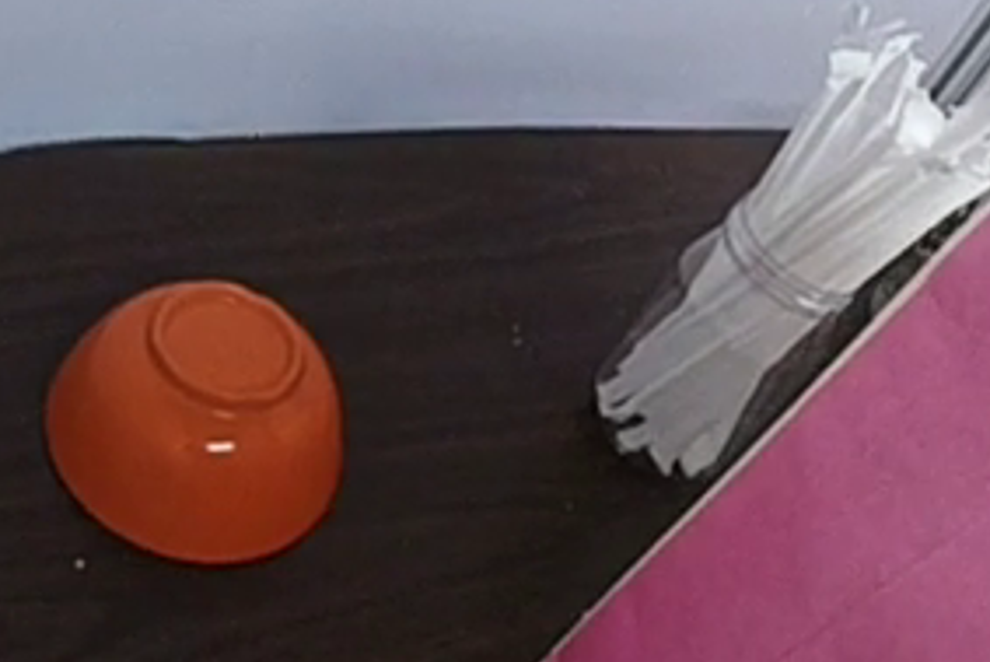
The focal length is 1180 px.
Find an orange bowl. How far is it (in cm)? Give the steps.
Position in the image: (197, 404)
Edges: (47, 422), (341, 422)
Apparent size = 341 - 47 = 294 px
Actual size: about 10.8 cm
Depth = focal length * actual size / apparent size = 1180 * 10.8 / 294 = 43.3 cm
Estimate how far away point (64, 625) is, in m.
0.384
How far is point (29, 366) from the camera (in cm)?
44.4
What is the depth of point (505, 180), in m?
0.630
